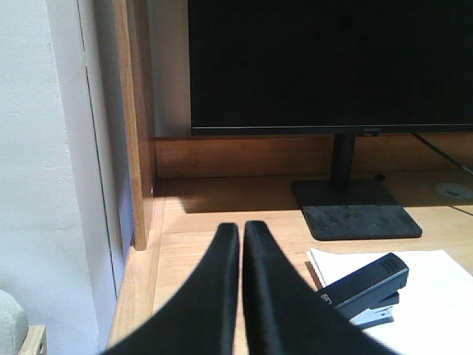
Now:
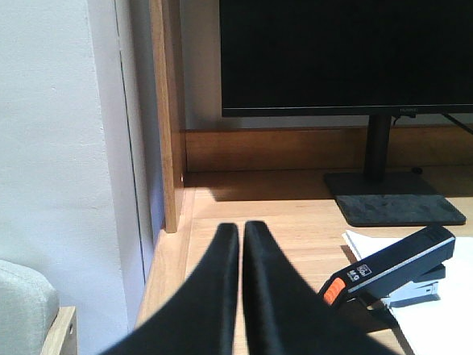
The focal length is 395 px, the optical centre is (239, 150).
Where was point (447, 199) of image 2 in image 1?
[406, 210]
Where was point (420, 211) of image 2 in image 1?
[380, 224]
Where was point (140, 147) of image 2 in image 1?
[108, 158]
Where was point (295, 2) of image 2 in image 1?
[264, 24]
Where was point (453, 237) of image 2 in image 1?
[406, 268]
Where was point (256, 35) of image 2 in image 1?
[226, 56]
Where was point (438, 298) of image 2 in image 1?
[392, 320]
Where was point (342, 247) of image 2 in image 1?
[306, 263]
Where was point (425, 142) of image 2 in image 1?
[387, 149]
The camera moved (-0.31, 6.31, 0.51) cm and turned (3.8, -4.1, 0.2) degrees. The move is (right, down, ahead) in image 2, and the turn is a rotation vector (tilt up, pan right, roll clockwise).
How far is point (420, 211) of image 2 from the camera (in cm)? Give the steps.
Same point in image 1: (380, 224)
Lens distortion: small
With the camera's turn undone = (380, 224) rotated by (-3.8, 4.1, -0.2) degrees = (416, 254)
Disparity in y = 254 − 211 = 43 px
Pixels from centre = 254 − 150 = 104 px
Depth = (focal length × move down − pixels from centre × move ahead) / disparity = (395 × 6.31 − 104 × 0.51) / 43 = (2492.45 − 53.04) / 43 = 2439.41 / 43 = 56.7 cm
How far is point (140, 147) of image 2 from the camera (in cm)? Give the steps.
Same point in image 1: (108, 158)
Lens distortion: small
With the camera's turn undone = (108, 158) rotated by (-3.8, 4.1, -0.2) degrees = (138, 184)
Disparity in y = 184 − 147 = 37 px
Pixels from centre = 184 − 150 = 34 px
Depth = (focal length × move down − pixels from centre × move ahead) / disparity = (395 × 6.31 − 34 × 0.51) / 37 = (2492.45 − 17.34) / 37 = 2475.11 / 37 = 66.9 cm
